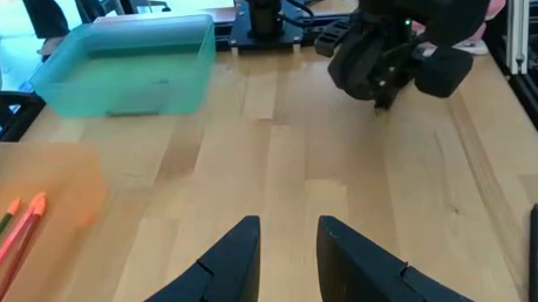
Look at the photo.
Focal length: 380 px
You're looking through the wrist camera. How would you move to aim straight at the dark stick at [537, 301] (m)? Answer in JSON. Count right and down as positive.
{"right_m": 0.23, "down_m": 0.16}
In the direction the gripper is pointing, how far off is the dark stick at [537, 301] (m)? Answer in JSON.
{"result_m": 0.17}
